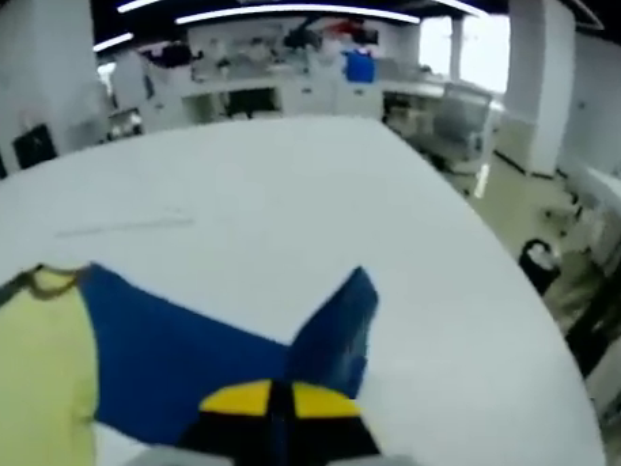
From the viewpoint of this photo, the spot at pixel (156, 116) is 1.9 meters away.
From the viewpoint of this photo, the spot at pixel (377, 78) is 2.5 meters away.
From the viewpoint of this photo, the spot at pixel (203, 194) is 0.5 meters away.
From the viewpoint of this photo, the spot at pixel (432, 60) is 4.9 meters away.
From the viewpoint of this photo, the spot at pixel (487, 114) is 1.8 meters away.
